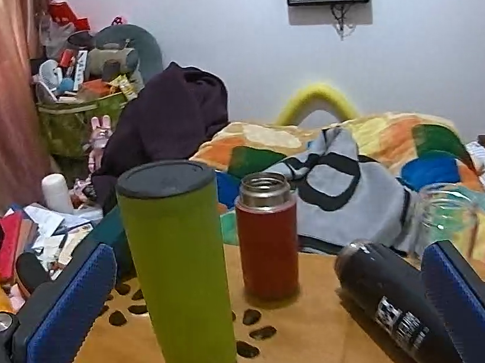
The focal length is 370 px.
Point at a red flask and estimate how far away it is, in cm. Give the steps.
Pixel: (267, 234)
Opposite edges: (238, 239), (297, 236)
Size in the image = sqrt((297 - 238)**2 + (239 - 236)**2) = 59 px
Actual size ~ 5.9 cm
Distance from the camera = focal length * actual size / size in the image = 370 * 5.9 / 59 = 37.0 cm
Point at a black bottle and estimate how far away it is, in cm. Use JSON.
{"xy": [403, 317], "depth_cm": 25.8}
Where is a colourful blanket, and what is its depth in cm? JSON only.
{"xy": [394, 136], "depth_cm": 100.7}
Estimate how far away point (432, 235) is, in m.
0.313
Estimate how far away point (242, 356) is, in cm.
28.9
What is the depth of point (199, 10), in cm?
191.7
